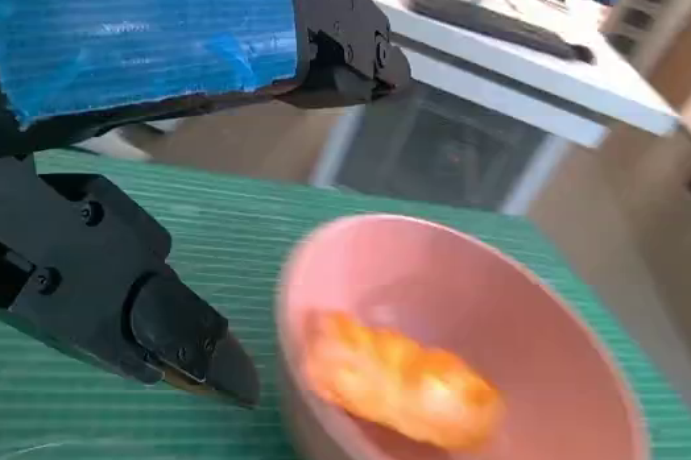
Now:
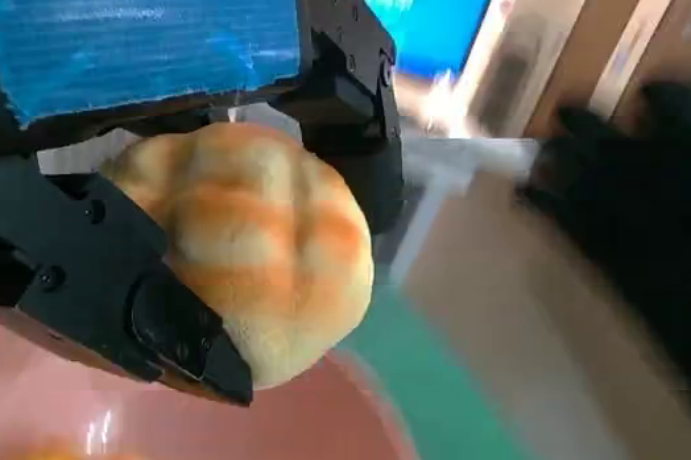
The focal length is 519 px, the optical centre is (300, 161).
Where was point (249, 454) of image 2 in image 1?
[457, 352]
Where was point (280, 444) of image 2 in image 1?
[484, 347]
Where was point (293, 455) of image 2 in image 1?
[496, 356]
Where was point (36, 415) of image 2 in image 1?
[321, 305]
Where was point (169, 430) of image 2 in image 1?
[394, 328]
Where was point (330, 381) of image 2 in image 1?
[534, 305]
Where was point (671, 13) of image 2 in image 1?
out of view
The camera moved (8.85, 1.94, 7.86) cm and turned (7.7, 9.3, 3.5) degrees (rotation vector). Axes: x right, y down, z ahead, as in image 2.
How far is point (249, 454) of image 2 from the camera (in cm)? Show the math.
In image 1: (457, 352)
Lens distortion: small
Corrected for the turn = (457, 352) rotated by (-7.7, -9.3, -3.5) degrees = (389, 419)
Shift in x = 389 - 249 = 140 px
Pixels from centre = 389 - 300 = 89 px
Depth = (focal length * move right - pixels from centre * move ahead) / shift = (519 * 8.85 - 89 * 7.86) / 140 = (4593.15 - 699.54) / 140 = 3893.61 / 140 = 27.8 cm
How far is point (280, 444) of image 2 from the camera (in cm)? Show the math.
In image 1: (484, 347)
Lens distortion: small
Corrected for the turn = (484, 347) rotated by (-7.7, -9.3, -3.5) degrees = (414, 410)
Shift in x = 414 - 280 = 134 px
Pixels from centre = 414 - 300 = 114 px
Depth = (focal length * move right - pixels from centre * move ahead) / shift = (519 * 8.85 - 114 * 7.86) / 134 = (4593.15 - 896.04) / 134 = 3697.11 / 134 = 27.6 cm
